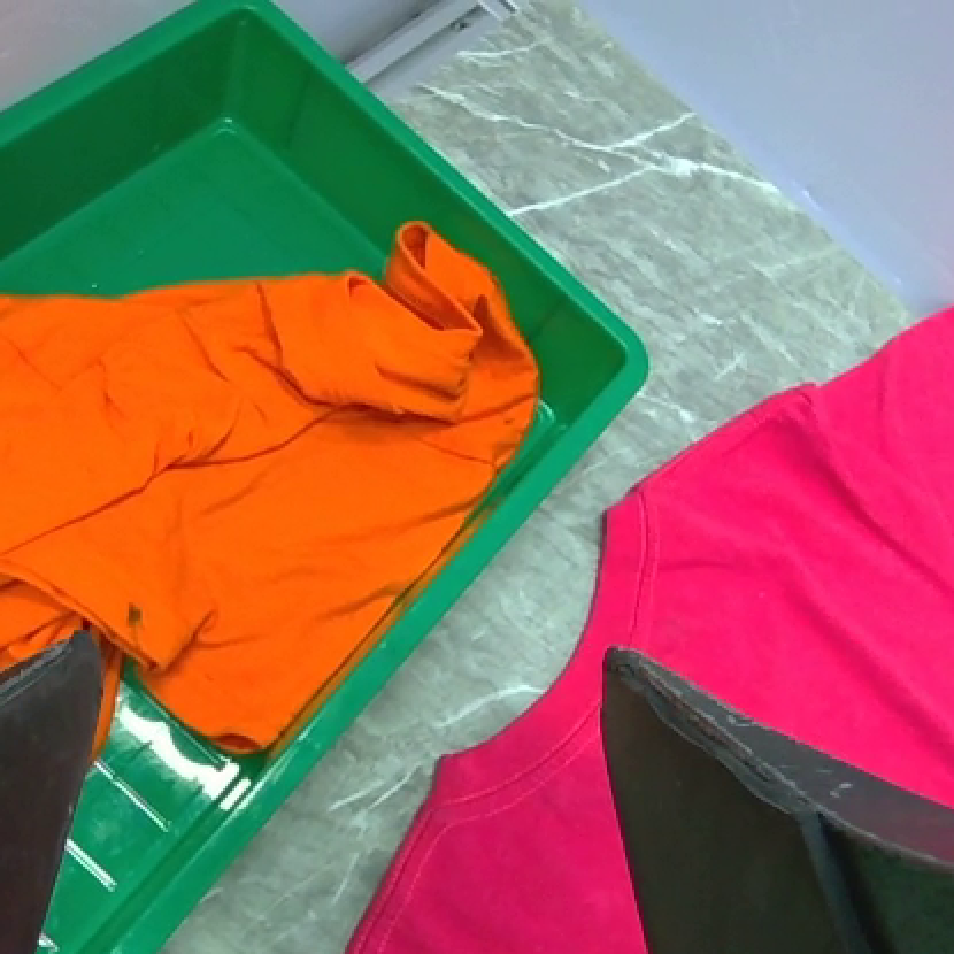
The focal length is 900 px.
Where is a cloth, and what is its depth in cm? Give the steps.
Position in the image: (210, 472)
Endpoints: (54, 298), (114, 686)
Span in the image = sqrt((114 - 54)^2 + (686 - 298)^2) = 393 px
Real span ≈ 15.6 cm
Depth = focal length * real span / span in the image = 900 * 15.6 / 393 = 35.7 cm
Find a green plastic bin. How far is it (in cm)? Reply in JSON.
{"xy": [210, 150], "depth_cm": 42.2}
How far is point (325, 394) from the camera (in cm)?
36.1
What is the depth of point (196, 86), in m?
0.394
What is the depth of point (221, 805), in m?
0.328
